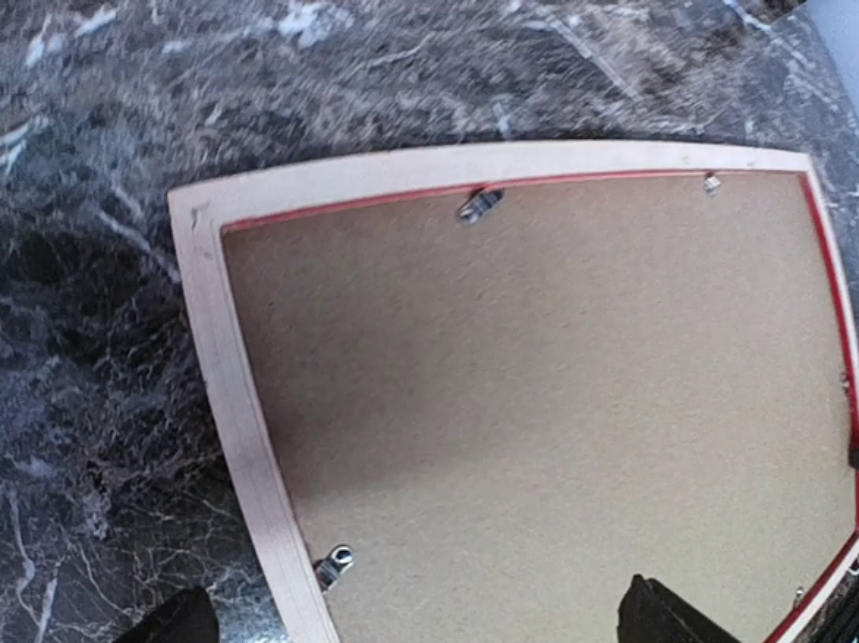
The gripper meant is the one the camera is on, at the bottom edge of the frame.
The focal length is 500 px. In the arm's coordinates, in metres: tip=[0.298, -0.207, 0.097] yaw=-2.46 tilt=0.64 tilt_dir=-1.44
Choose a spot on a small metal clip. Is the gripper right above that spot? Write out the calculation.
Small metal clip: at (340, 557)
Spot straight below the gripper: (333, 534)
Gap right in the image ≈ 0.002 m
Gap up in the image ≈ -0.008 m
Image right, in the arm's axes = (cos(yaw), sin(yaw)) = (cos(-2.46), sin(-2.46)) = (-0.777, -0.630)
Image up, in the arm's axes = (-sin(yaw), cos(yaw)) = (0.630, -0.777)
Move = gap right * image right + gap up * image up = 0.002 * (-0.777, -0.630) + (-0.008) * (0.630, -0.777) = (-0.007, 0.005) m
New position = tip + move = (0.298, -0.207) + (-0.007, 0.005) = (0.291, -0.202) m
Distance to move = sqrt((-0.007)^2 + 0.005^2) = 0.009 m
Lined up (within 0.02 m)? 0.009 < 0.02, so yes
